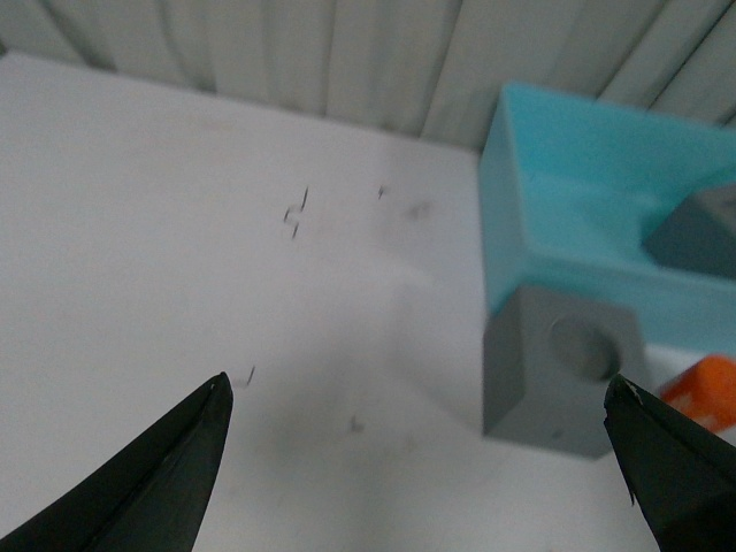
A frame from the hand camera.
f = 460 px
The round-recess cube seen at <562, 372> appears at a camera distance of 29.7 cm.
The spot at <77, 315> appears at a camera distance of 36.4 cm.
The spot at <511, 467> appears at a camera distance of 33.7 cm.
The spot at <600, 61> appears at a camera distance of 46.1 cm.
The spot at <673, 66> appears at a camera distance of 45.5 cm.
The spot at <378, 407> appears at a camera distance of 35.1 cm.
